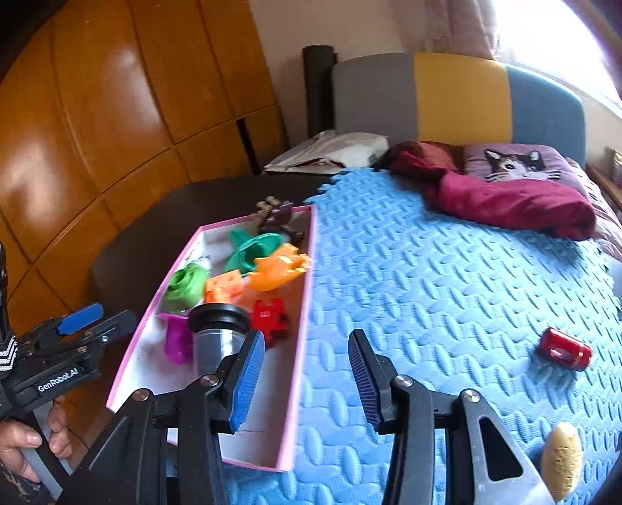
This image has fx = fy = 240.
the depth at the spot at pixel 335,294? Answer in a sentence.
From the viewpoint of this photo, the spot at pixel 335,294 is 0.235 m away.

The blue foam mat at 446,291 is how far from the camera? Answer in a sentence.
The camera depth at the blue foam mat at 446,291 is 0.206 m.

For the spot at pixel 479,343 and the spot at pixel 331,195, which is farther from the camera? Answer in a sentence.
Measured from the camera, the farther of the spot at pixel 479,343 and the spot at pixel 331,195 is the spot at pixel 331,195.

